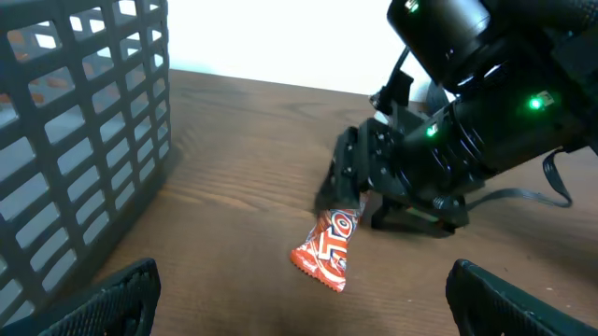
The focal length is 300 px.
The packet near (329, 246) vs the spot at (207, 46): is the first one nearer the camera? Answer: yes
Say whether the spot at (338, 58) is located less than 40 cm from the camera that shot this. Answer: no
Is the spot at (542, 62) at a shallower depth than the spot at (63, 203)? Answer: yes
Length of the straight line joining the packet near (329, 246) and the spot at (102, 33)? Answer: 23.1 cm
Not the pixel distance, the real one: how far is the spot at (542, 62) from the spot at (63, 203)? Answer: 27.8 cm
